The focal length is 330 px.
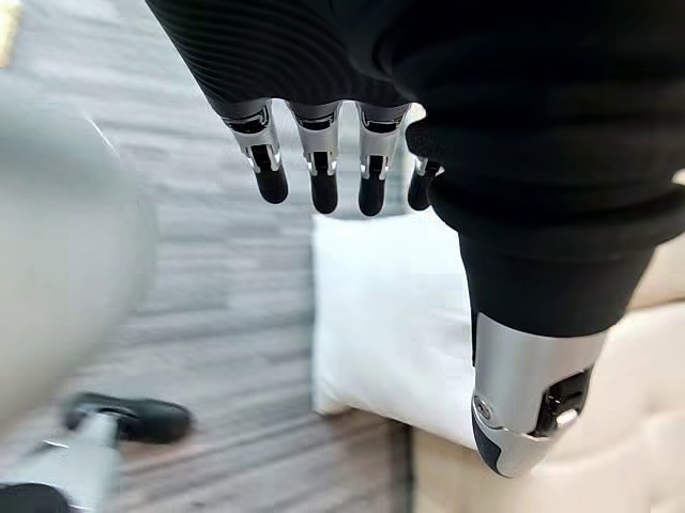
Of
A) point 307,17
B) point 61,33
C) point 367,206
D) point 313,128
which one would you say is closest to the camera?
point 307,17

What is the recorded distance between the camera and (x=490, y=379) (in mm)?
81

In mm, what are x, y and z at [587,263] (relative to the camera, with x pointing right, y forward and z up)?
(39, 55, 2)

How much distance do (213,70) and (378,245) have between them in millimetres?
456

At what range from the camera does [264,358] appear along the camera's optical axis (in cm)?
65.3

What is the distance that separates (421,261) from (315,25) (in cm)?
42.8

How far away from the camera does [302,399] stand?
2.257 feet

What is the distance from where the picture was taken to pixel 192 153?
0.60 metres

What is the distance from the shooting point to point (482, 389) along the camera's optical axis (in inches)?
3.37

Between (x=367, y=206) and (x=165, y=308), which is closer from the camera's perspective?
(x=367, y=206)

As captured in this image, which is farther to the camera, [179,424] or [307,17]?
[179,424]

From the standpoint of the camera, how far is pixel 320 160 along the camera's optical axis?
17.3 cm

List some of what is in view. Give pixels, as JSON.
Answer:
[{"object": "white cushion", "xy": [396, 321]}]

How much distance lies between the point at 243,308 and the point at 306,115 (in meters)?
0.55

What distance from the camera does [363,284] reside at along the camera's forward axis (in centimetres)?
54.4

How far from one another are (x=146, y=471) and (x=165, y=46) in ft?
2.40

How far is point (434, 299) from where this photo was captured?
465 millimetres

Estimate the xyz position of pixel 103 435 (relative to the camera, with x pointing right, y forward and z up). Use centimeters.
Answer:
(-34.9, 47.3, -22.7)
